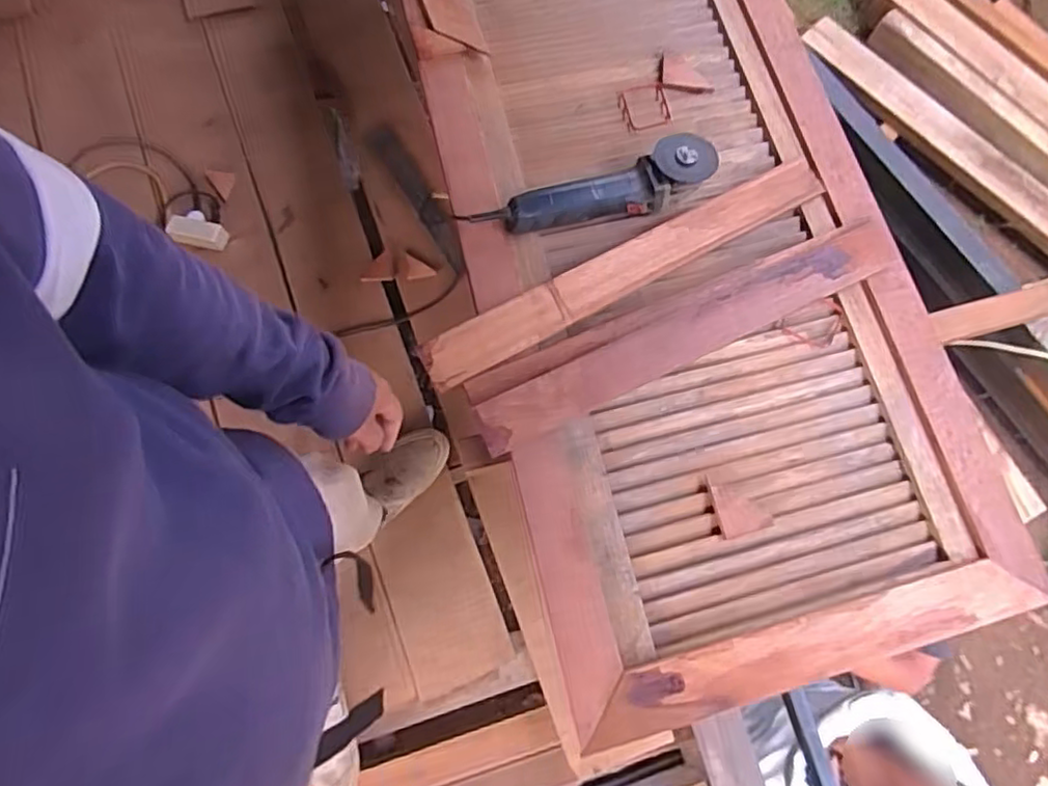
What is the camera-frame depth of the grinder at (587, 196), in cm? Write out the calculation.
Edges: (469, 224), (699, 136)
Physical size parallel to the image plane: about 34.1 cm
Size in pixels = sqrt((699 - 469)^2 + (224 - 136)^2) = 246 px
Focal length: about 660 px
Distance from the camera = focal length * physical size / size in pixels = 660 * 34.1 / 246 = 91.5 cm
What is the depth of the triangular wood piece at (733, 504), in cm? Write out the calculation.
Edges: (712, 474), (730, 541)
Physical size parallel to the image plane: about 8.7 cm
Size in pixels = sqrt((730 - 712)^2 + (541 - 474)^2) = 69 px
Distance from the camera = focal length * physical size / size in pixels = 660 * 8.7 / 69 = 83.2 cm
